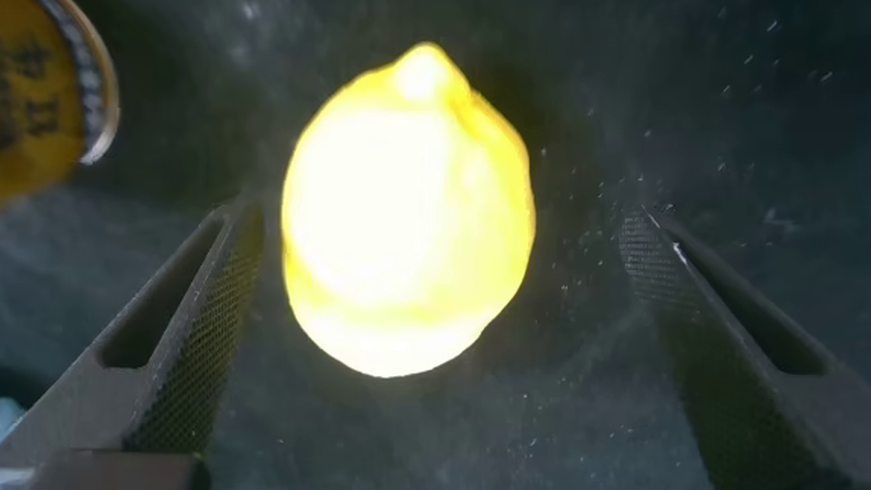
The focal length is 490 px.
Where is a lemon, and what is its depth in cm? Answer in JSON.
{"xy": [408, 211], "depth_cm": 9.7}
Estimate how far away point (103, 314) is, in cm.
18.9
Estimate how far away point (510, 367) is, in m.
0.18
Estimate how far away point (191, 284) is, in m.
0.09
